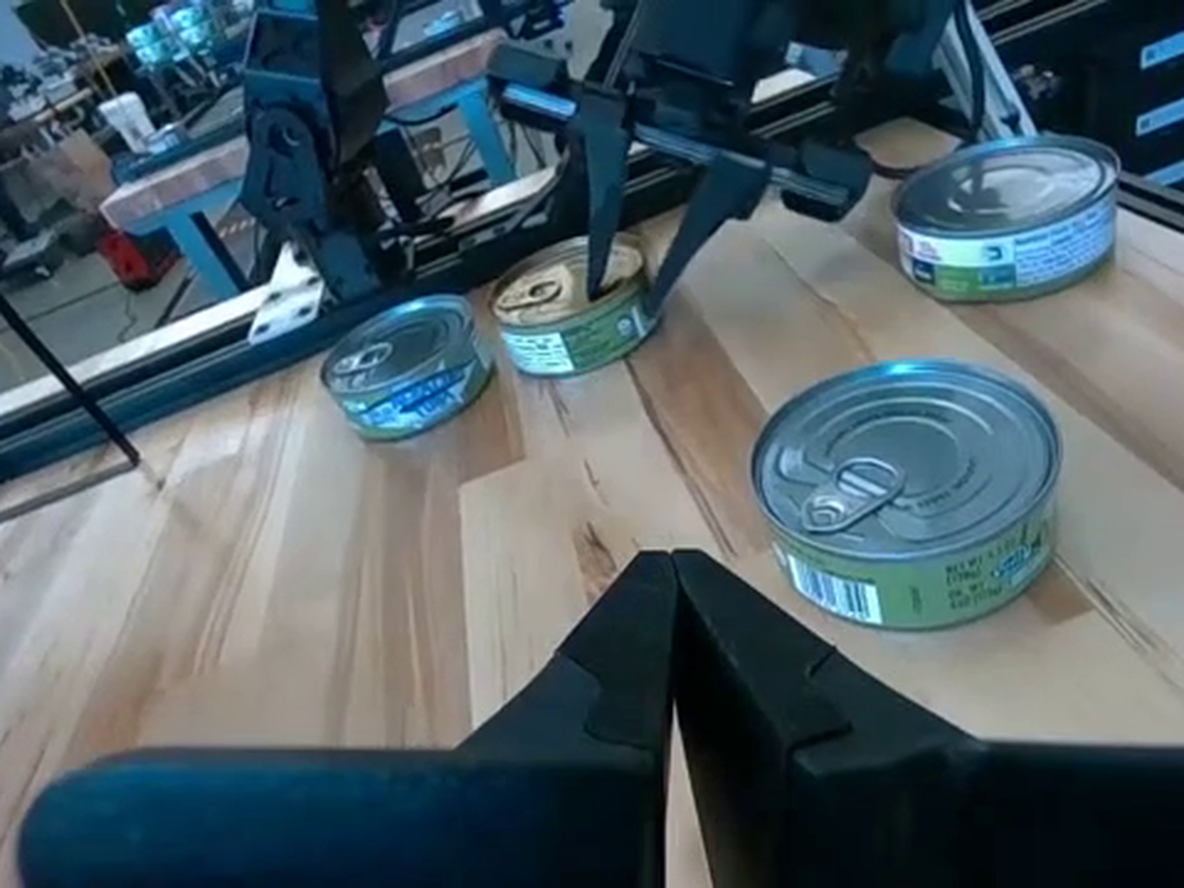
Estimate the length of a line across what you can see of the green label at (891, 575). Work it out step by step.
Physical size ≈ 6.8 cm
Edge pixels: (793, 584), (1046, 561)
Size in pixels = √((1046 - 793)² + (584 - 561)²) = 254 px
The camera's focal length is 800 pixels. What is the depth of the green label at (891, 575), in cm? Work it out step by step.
Depth = focal length · physical size / size in pixels = 800 · 6.8 / 254 = 21.4 cm
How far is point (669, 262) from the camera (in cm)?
37.8
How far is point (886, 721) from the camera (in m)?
0.061
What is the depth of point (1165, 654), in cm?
19.4
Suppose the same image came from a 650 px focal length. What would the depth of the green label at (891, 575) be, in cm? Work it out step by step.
Depth = focal length · physical size / size in pixels = 650 · 6.8 / 254 = 17.4 cm
